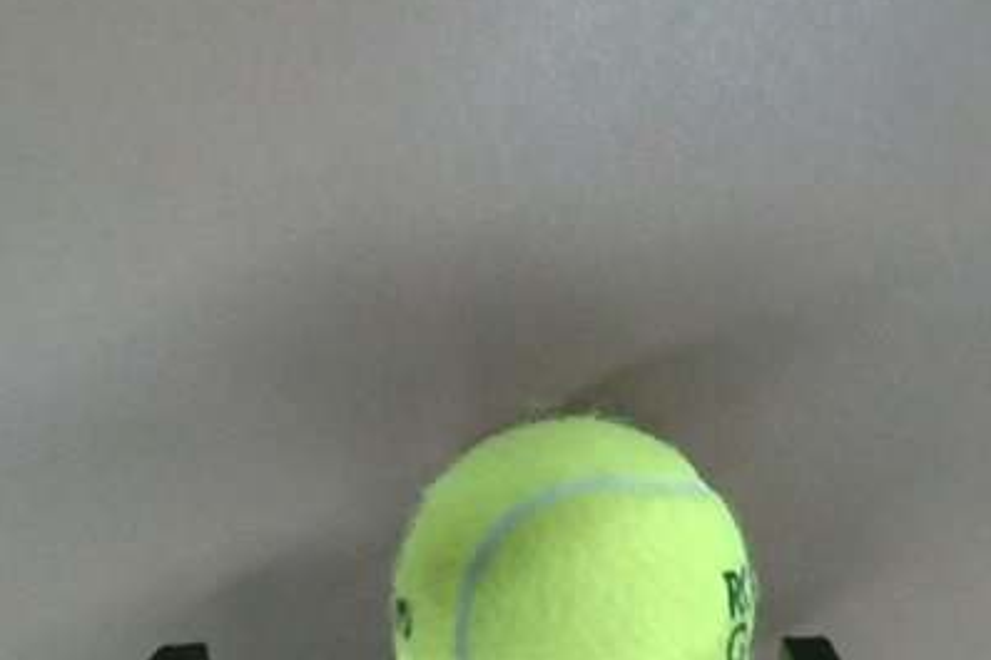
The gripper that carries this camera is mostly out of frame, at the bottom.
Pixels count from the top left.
### The yellow-green tennis ball, relative to the gripper: left side or right side?
right

### End effector frame, image vertical: up or down toward the yellow-green tennis ball?
up

